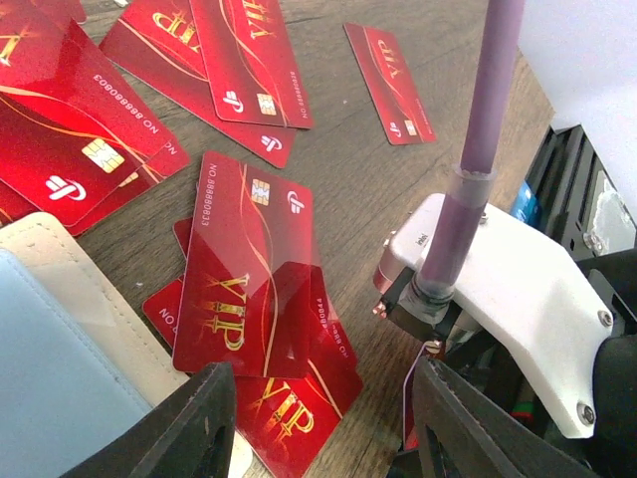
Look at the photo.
If you spun the picture half a turn, which of the red credit card seen at (376,49) or the red VIP card seen at (244,314) would sit higher in the frame?
A: the red VIP card B: the red credit card
Answer:
A
Sweeping the red credit card seen at (376,49) away from the red VIP card seen at (244,314) means moving it which way in the image, right or left?
A: left B: right
Answer:
B
With focus locked on the red credit card seen at (376,49), does the red VIP card seen at (244,314) sit behind the focus or in front of the focus?
A: in front of the focus B: behind the focus
Answer:
A
Which vertical edge of the frame is the closest one to the pale card holder seen at (38,239), left or right?
A: right B: left
Answer:
B
If a radar at the camera scanned the scene, which of the red credit card seen at (376,49) or the red VIP card seen at (244,314) would give the longer echo delay?
A: the red VIP card B: the red credit card
Answer:
B
To crop the red VIP card seen at (244,314) out of this picture while leaving the red credit card seen at (376,49) in, which edge, right or left, should the crop come from?
A: right B: left
Answer:
B
